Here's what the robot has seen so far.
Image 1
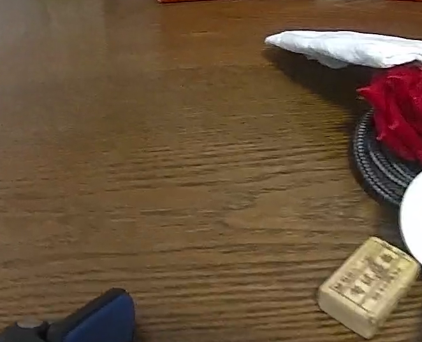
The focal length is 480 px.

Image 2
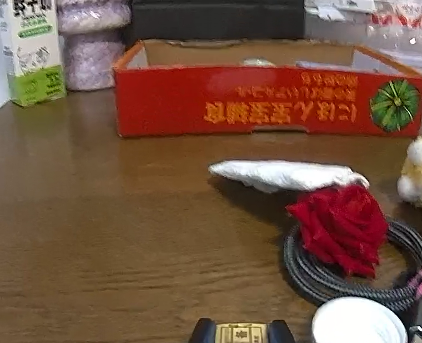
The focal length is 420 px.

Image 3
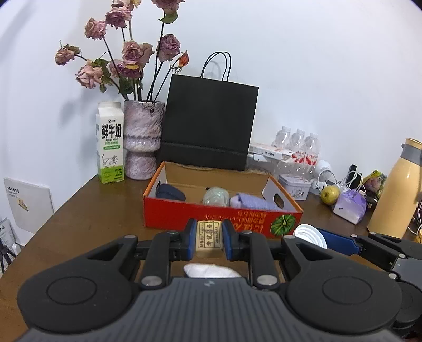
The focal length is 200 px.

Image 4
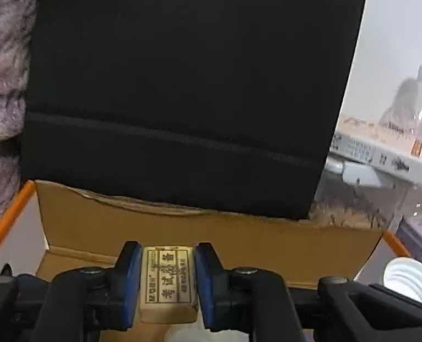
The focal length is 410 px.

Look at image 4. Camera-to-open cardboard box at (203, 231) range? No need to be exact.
Roughly 35 cm.
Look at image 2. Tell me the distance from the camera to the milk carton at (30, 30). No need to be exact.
Roughly 53 cm.
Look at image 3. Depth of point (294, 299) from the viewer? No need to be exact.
Roughly 5 cm.
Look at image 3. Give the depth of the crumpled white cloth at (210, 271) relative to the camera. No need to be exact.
Roughly 27 cm.
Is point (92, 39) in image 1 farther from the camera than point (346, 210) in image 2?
Yes.
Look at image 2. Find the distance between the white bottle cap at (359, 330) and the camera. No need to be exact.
Roughly 16 cm.
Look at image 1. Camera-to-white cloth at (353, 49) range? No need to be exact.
Roughly 21 cm.
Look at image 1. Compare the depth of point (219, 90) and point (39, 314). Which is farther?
Point (219, 90).
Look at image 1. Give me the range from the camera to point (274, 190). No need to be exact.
Roughly 20 cm.
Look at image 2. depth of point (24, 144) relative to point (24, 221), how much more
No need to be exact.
Roughly 15 cm.
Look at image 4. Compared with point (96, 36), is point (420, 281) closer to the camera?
Yes.
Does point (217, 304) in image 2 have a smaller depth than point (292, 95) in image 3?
Yes.
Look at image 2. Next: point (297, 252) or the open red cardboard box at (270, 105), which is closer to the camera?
Point (297, 252).
